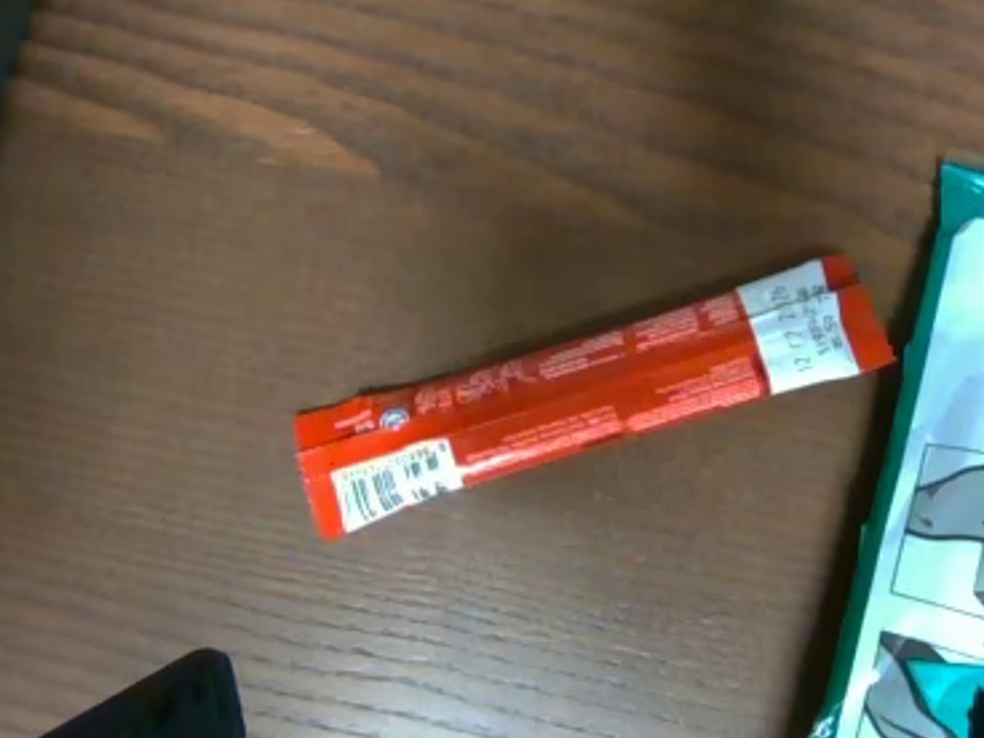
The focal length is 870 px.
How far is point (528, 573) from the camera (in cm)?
23.2
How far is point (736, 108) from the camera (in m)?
0.246
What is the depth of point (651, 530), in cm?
23.4
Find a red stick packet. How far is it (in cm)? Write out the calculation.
Pixel: (429, 437)
Edge pixels: (303, 480), (869, 302)
Span in pixels = √((869 - 303)² + (480 - 302)²) = 593 px
Real span ≈ 15.8 cm
Distance = focal length · real span / span in pixels = 870 · 15.8 / 593 = 23.2 cm
